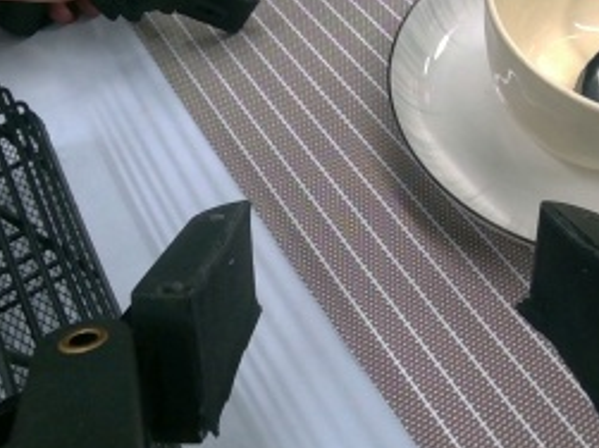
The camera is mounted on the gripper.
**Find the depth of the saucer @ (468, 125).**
239 mm.

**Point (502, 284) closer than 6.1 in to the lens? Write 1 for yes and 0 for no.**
0

